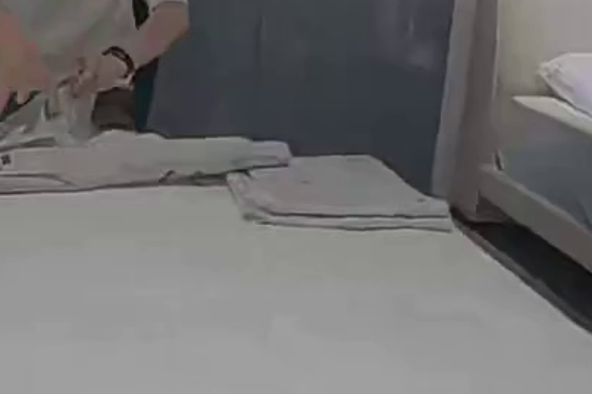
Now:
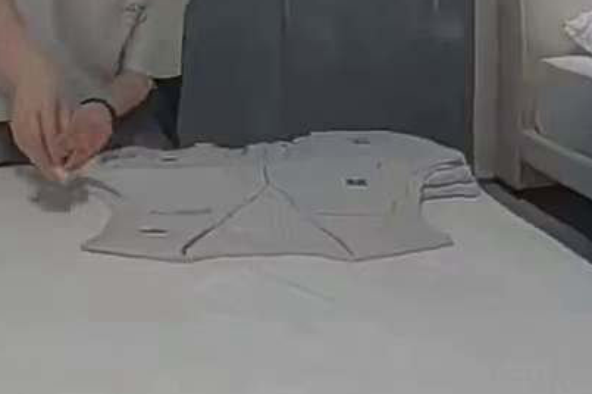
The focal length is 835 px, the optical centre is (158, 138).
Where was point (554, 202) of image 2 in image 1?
[509, 239]
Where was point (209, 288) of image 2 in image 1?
[181, 296]
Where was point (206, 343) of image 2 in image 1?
[178, 352]
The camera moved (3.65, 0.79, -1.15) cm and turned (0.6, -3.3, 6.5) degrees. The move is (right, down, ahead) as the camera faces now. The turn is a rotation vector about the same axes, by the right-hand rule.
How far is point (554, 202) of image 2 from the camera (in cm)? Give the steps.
Same point in image 1: (509, 239)
Lens distortion: too large to triangulate
Depth ≈ 269.8 cm
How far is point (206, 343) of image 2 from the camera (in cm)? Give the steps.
Same point in image 1: (178, 352)
Lens distortion: small
With the camera's turn undone = (178, 352) rotated by (-0.6, 3.3, -6.5) degrees = (251, 356)
Shift in x = 251 − 206 = 45 px
Pixels from centre = 251 − 158 = 93 px
Depth = (focal length × move right − pixels from centre × move ahead) / shift = (835 × 3.65 − 93 × (-1.15)) / 45 = (3047.75 − (-106.95)) / 45 = 3154.7 / 45 = 70.1 cm
